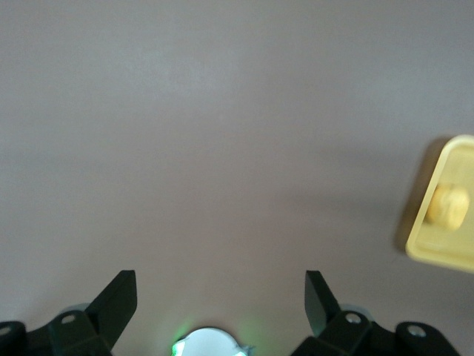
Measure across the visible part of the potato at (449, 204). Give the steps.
Physical size ≈ 8.5 cm
Edges: (440, 227), (456, 187)
Size in the image = √((456 - 440)² + (227 - 187)²) = 43 px
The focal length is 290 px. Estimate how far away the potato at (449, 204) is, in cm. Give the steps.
Depth = focal length · physical size / size in the image = 290 · 8.5 / 43 = 57.3 cm
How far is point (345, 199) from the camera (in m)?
0.610
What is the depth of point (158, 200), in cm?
65.4
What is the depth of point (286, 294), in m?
0.679
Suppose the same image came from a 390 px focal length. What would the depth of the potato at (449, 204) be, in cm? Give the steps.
Depth = focal length · physical size / size in the image = 390 · 8.5 / 43 = 77.1 cm
